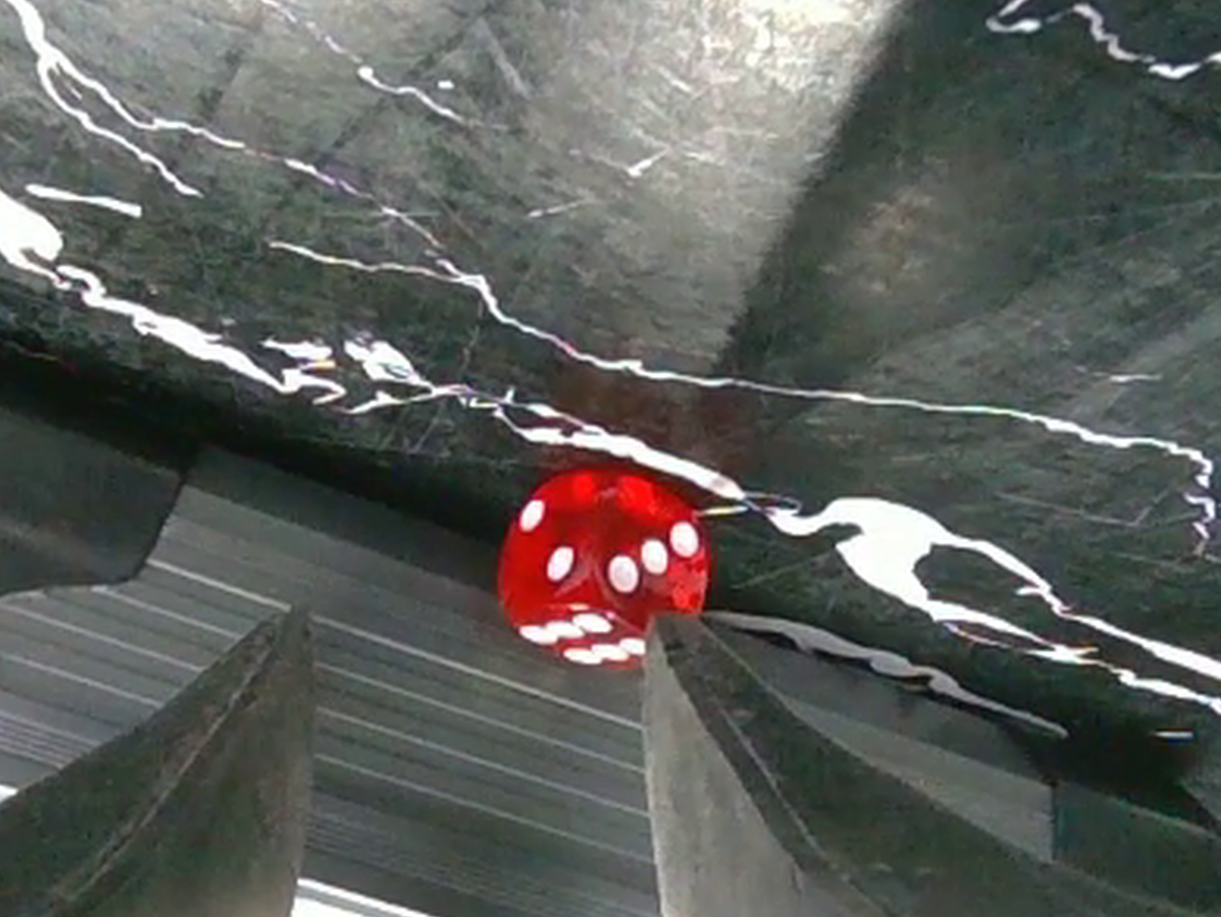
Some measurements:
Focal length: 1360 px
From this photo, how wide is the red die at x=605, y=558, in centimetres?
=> 2.3 centimetres
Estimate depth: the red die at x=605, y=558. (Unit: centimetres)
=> 15.0 centimetres
